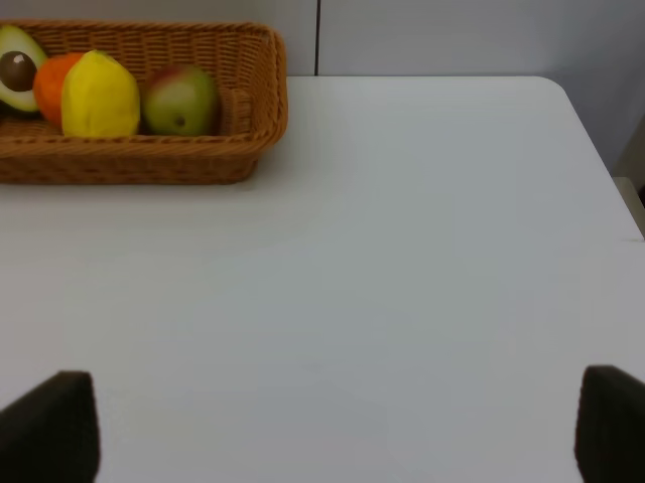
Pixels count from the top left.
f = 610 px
Is the surface at column 452, row 115 or is the surface at column 105, row 207 the farther one from the camera?
The surface at column 452, row 115

How far from the surface at column 66, row 69 is the surface at column 452, row 115?
37.6 cm

What depth would a depth sensor at the camera report for the surface at column 149, row 171?
53.3 cm

Tell me if the surface at column 58, row 159 is beyond 30 cm from the camera.
Yes

Guess how far the surface at column 373, row 51 is from the lens.
67.1 cm

Depth reading at the surface at column 587, row 214?
54.5 cm

Taking depth into account, what's the distance between the surface at column 373, row 51 and the surface at column 587, row 214?
28.7 cm

the depth at the surface at column 66, row 69?
54.4 cm

